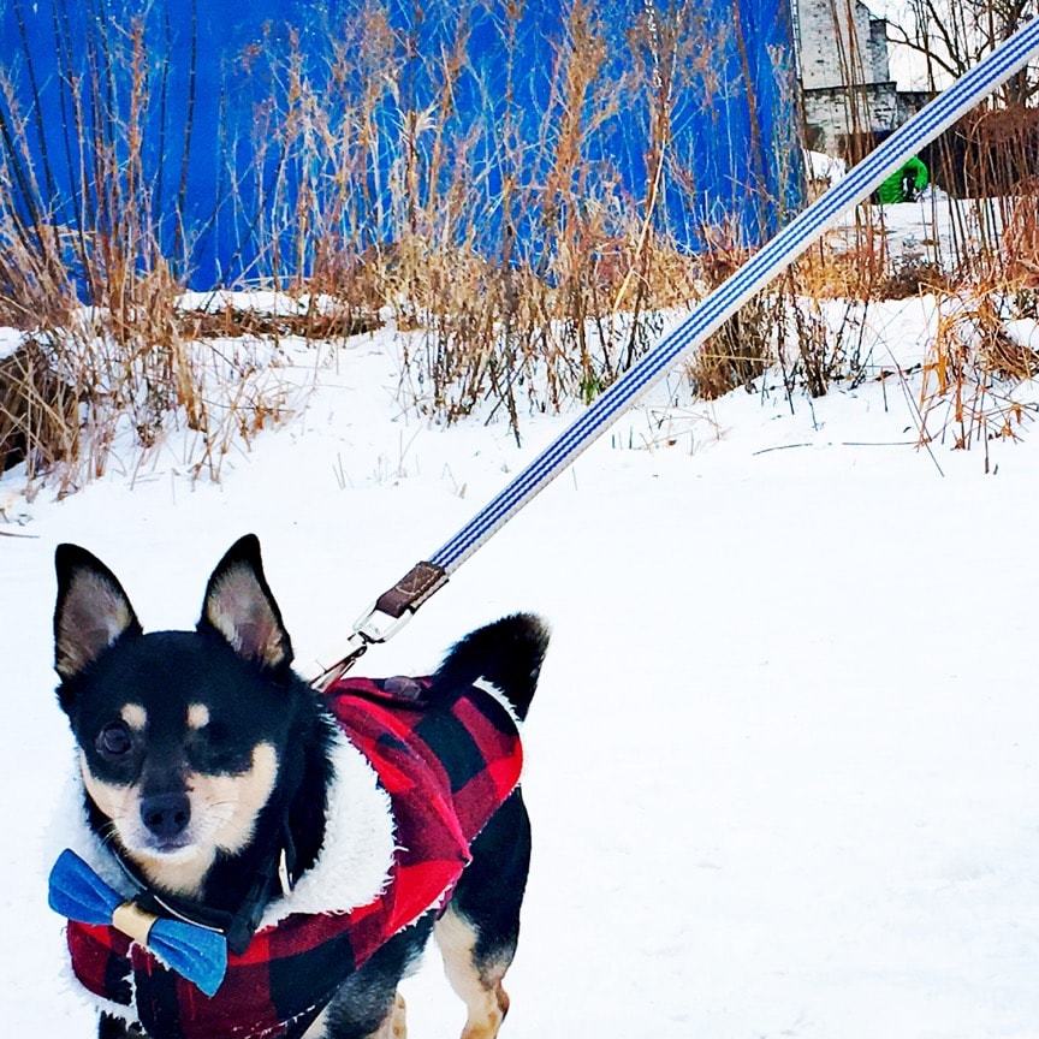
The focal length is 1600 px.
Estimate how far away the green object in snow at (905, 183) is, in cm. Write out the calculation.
Edge pixels: (877, 204), (923, 161)
Real size ~ 26.0 cm
Size in pixels = sqrt((923 - 877)**2 + (204 - 161)**2) = 63 px
Distance from the camera = focal length * real size / size in pixels = 1600 * 26.0 / 63 = 660.3 cm
